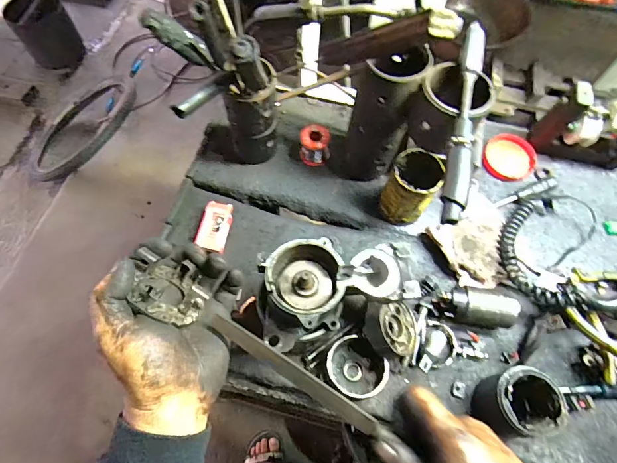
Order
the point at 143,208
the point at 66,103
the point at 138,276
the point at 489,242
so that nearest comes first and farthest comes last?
the point at 138,276 < the point at 489,242 < the point at 143,208 < the point at 66,103

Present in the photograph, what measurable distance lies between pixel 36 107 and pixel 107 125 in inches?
20.31

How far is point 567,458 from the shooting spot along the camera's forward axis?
0.497m

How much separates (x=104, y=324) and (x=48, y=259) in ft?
4.106

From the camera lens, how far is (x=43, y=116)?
1735mm

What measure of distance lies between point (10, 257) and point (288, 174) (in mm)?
1449

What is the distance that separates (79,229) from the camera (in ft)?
4.189

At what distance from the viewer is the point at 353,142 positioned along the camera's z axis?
0.585 m

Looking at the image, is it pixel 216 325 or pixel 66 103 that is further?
pixel 66 103

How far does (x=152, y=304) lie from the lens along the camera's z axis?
27.7 cm

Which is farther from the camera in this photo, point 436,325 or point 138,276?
point 436,325

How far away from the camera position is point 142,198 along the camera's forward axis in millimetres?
1319

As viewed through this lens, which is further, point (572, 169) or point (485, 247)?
point (572, 169)

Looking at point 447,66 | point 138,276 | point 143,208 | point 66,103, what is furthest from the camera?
point 66,103

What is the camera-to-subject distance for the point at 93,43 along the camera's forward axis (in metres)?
1.941

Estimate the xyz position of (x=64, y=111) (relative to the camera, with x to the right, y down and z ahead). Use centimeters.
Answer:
(-114.7, -56.5, 175.2)

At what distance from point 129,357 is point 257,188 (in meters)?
0.434

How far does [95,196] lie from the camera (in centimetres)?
127.4

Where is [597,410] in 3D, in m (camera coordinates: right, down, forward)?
(0.401, 0.248, 0.518)

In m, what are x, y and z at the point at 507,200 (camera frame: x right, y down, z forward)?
(0.336, -0.052, 0.629)

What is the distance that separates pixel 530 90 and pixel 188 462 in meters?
0.935

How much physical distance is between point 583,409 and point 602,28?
1.343 m

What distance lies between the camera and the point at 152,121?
5.248 ft
